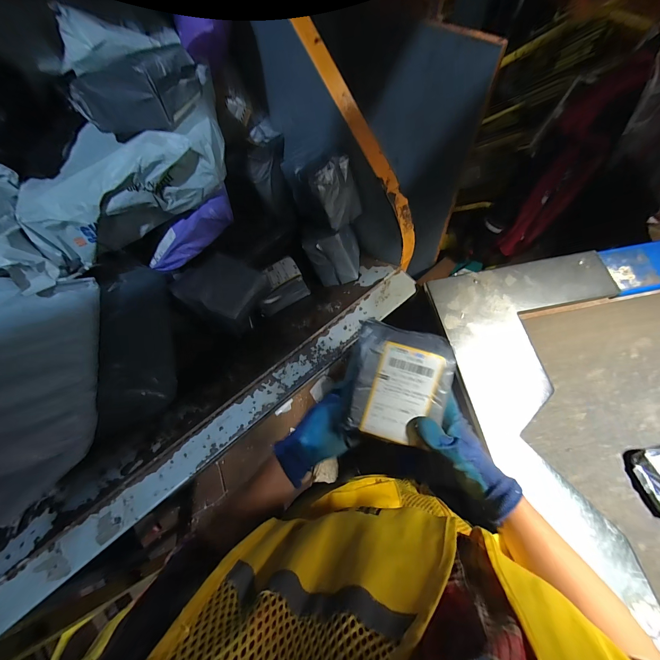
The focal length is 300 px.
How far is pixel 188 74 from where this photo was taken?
1.315 feet

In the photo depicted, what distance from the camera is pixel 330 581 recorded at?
0.221m

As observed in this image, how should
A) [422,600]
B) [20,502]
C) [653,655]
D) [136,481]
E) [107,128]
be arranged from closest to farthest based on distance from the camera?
1. [422,600]
2. [653,655]
3. [20,502]
4. [107,128]
5. [136,481]

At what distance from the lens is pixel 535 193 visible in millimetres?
1100

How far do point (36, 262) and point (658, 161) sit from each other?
2.005 m

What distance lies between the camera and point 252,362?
0.636 m

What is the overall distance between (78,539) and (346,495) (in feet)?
1.480

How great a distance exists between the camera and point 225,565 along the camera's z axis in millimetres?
220

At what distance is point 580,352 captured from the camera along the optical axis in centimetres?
60.0

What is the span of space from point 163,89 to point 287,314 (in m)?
0.427

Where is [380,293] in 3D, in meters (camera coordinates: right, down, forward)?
(0.110, -0.079, 0.661)

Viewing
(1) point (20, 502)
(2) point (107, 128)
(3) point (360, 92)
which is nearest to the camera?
(1) point (20, 502)

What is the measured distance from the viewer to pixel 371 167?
557mm

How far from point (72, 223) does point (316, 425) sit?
0.452 meters

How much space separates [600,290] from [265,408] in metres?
0.717

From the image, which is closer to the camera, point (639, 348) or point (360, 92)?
point (639, 348)

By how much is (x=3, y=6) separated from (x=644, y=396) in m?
1.248

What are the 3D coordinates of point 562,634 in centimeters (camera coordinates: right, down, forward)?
(16.7, 21.9, 21.9)

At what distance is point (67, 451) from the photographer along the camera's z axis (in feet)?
1.308

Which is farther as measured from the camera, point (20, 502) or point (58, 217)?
point (58, 217)

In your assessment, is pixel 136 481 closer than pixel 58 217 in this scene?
No

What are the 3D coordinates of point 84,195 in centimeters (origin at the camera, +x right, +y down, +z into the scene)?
(-33.0, -18.1, 40.9)

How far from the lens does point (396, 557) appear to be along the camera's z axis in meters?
0.245
